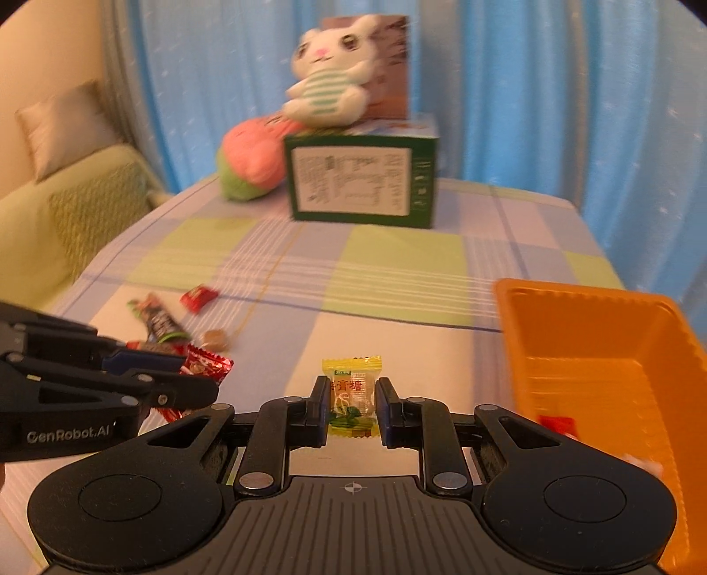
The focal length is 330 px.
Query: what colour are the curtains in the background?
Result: light blue
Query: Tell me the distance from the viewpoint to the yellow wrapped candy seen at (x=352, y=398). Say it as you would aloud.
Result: fourteen centimetres
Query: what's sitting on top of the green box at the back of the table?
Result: a white stuffed animal
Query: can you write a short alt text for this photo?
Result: a black robot gripper holds a small wrapped snack over a table with a checked cloth.
